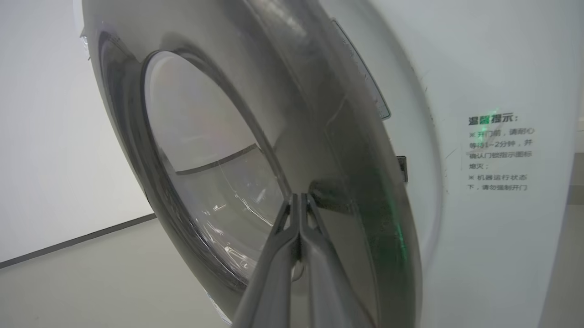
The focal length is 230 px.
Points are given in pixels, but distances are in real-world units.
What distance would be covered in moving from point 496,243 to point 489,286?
3.6 centimetres

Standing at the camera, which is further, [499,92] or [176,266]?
[176,266]

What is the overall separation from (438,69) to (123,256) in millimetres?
1515

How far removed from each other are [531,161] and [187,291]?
0.962 meters

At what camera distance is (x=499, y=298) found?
140 mm

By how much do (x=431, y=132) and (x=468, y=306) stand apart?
0.131 m

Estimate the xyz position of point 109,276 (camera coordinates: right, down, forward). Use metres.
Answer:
(-0.844, 0.535, 1.016)

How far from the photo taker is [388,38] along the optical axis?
131mm

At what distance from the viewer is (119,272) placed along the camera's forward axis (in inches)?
40.44

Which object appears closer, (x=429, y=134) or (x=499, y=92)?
(x=499, y=92)

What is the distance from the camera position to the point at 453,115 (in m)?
0.124

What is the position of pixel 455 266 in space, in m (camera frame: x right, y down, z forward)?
(0.118, 0.075, 0.157)

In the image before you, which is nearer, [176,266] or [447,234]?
[447,234]

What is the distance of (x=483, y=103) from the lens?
10.9 centimetres

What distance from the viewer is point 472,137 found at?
119mm

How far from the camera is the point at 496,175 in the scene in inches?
4.58

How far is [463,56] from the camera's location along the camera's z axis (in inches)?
4.23
